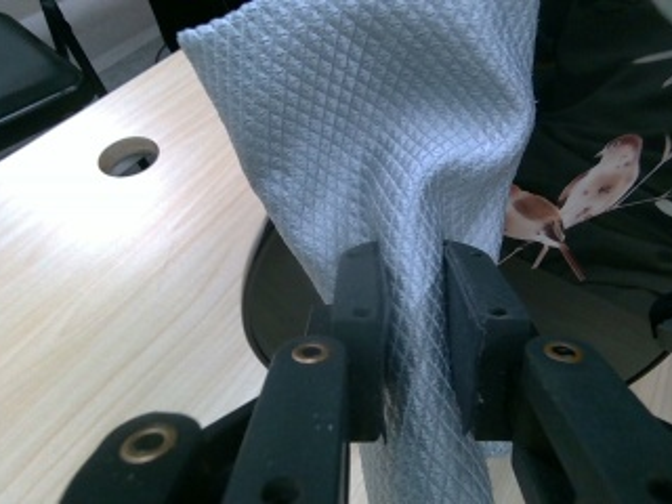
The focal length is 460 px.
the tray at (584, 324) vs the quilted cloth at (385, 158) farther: The tray
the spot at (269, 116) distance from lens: 11 centimetres
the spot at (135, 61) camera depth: 166 centimetres
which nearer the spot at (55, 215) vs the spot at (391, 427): The spot at (391, 427)
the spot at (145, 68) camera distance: 164 centimetres
